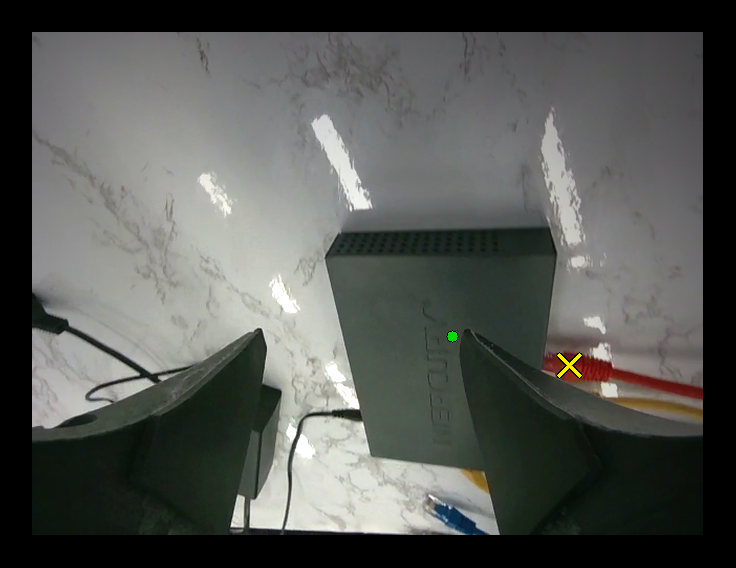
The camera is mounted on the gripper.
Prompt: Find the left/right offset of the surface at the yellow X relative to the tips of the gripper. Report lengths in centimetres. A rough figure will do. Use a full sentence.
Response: The lateral move that lines the hand up with the surface at the yellow X is 10 cm right.

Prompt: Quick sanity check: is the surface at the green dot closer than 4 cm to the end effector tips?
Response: nope

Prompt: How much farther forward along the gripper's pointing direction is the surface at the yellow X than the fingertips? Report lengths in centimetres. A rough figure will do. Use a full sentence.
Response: The forward offset of the surface at the yellow X from the gripper's fingertips along the approach axis is 2 cm.

